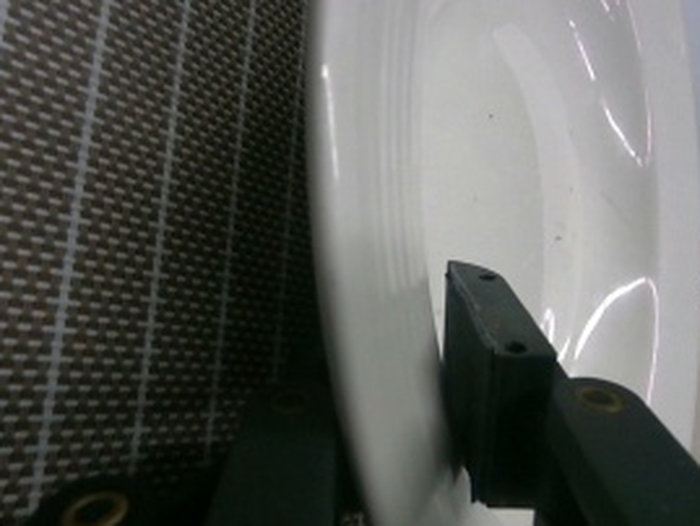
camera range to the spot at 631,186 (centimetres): 20
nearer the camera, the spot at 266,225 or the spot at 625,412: spot at 625,412
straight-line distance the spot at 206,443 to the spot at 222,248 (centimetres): 3
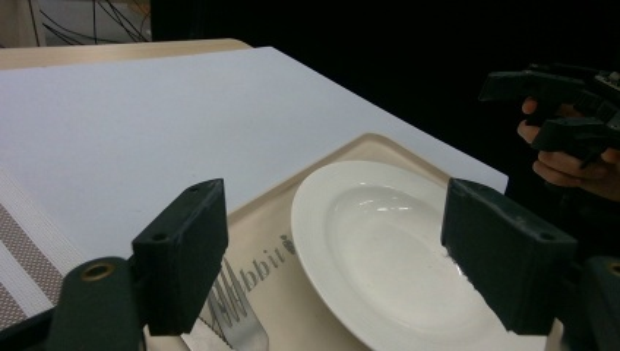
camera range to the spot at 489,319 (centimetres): 27
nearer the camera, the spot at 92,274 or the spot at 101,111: spot at 92,274
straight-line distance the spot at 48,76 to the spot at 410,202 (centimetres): 41
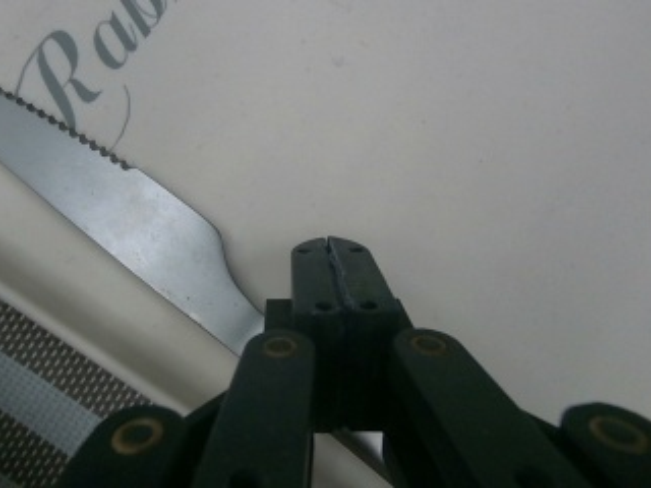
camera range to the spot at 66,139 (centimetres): 11
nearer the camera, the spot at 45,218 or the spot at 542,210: spot at 45,218
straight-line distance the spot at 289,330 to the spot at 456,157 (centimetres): 8
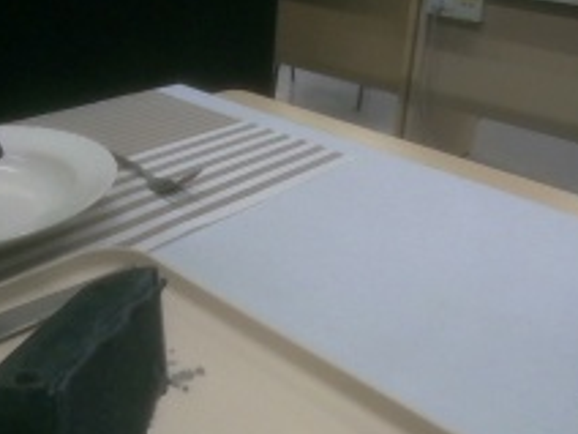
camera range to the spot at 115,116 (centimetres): 64
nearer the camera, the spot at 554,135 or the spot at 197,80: spot at 197,80
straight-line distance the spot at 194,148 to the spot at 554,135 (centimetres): 102
